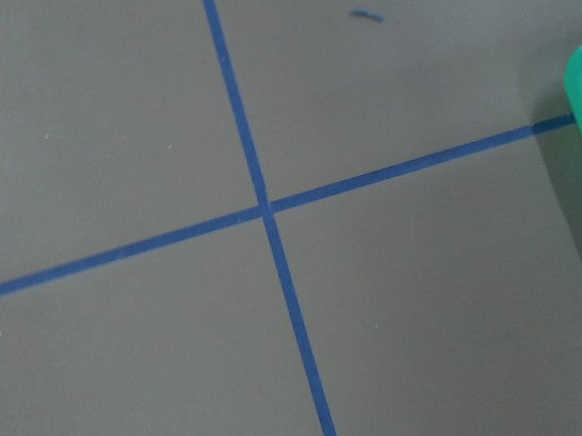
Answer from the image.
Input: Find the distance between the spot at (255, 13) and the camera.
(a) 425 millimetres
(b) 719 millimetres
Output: a
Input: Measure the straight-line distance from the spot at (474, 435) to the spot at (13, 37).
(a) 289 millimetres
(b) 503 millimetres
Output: b
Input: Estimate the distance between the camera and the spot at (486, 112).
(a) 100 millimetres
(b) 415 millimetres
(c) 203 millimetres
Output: b
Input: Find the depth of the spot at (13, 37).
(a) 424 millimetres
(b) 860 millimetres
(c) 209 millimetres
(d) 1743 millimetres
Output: a
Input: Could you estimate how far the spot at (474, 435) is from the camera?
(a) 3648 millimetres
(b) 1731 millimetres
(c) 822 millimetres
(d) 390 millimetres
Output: d
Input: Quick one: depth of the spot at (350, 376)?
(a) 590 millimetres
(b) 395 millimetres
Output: b
